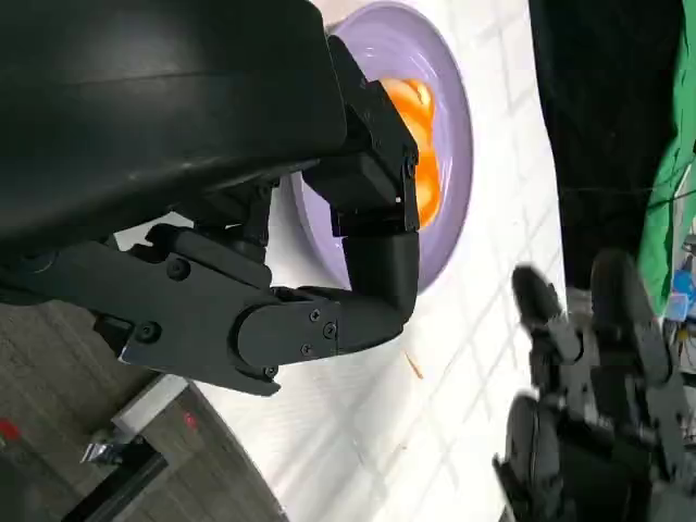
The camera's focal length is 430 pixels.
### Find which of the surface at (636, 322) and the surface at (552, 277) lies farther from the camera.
the surface at (552, 277)

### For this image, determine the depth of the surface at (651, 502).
about 19 centimetres

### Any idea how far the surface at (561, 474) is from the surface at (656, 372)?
about 7 centimetres

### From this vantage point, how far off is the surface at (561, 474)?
about 22 centimetres

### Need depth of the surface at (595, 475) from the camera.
about 21 centimetres

